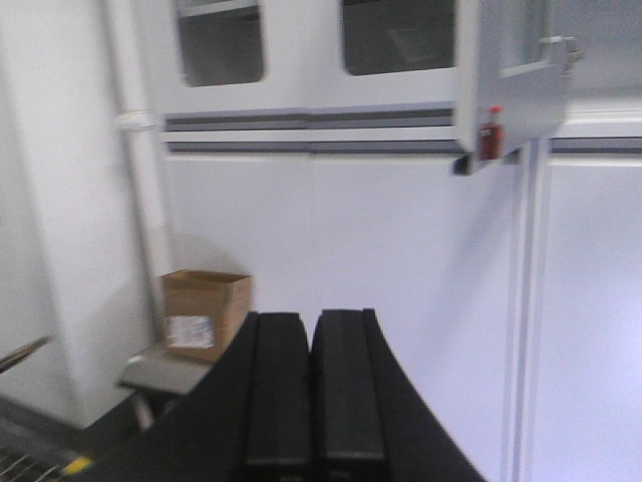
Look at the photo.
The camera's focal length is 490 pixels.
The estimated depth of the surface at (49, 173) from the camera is 1.337 meters.
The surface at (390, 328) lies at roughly 1.122 meters from the camera.
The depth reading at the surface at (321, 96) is 1.079 meters.
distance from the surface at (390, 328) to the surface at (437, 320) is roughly 0.113 meters
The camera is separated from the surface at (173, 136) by 1.348 meters.
